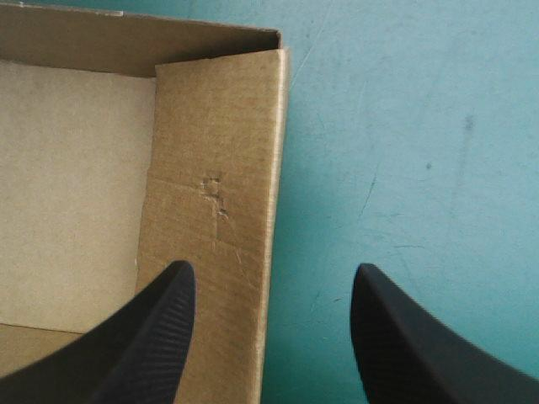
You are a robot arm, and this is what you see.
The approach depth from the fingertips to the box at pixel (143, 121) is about 165mm.
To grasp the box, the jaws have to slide left.
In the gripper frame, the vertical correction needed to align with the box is 14mm up.
